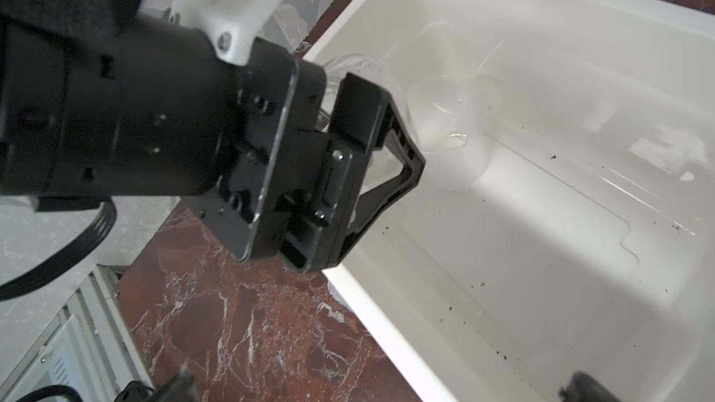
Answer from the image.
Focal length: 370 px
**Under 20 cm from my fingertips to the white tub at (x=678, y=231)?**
No

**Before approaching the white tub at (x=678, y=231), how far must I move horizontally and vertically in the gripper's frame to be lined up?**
25.3 cm right / 8.6 cm down

